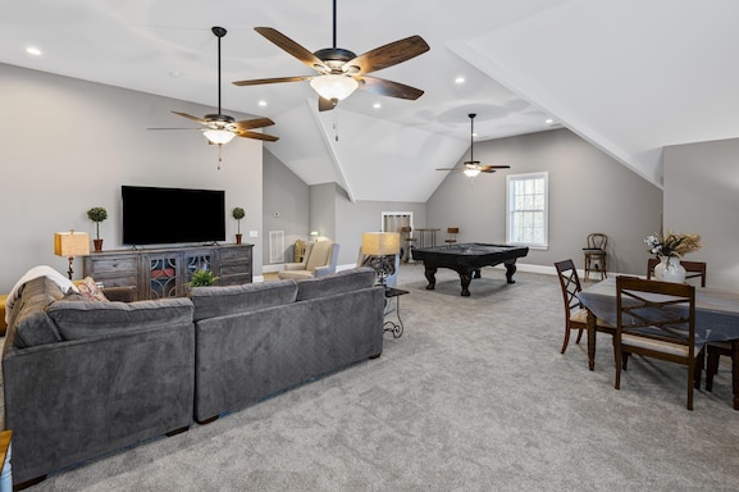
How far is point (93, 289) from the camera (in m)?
3.323
